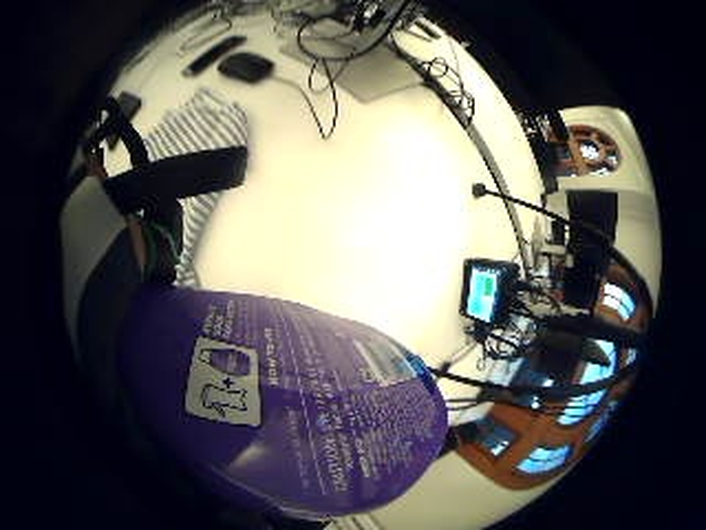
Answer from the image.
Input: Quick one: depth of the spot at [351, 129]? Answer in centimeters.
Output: 21.6
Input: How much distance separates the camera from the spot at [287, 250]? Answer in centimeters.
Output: 20.4
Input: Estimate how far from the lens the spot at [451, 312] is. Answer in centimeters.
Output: 31.2
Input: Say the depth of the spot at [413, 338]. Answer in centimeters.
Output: 28.4
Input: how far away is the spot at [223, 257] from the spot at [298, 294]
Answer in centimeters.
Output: 11.2
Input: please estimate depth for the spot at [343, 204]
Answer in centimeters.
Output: 22.1
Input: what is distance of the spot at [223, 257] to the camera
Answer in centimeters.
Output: 17.6
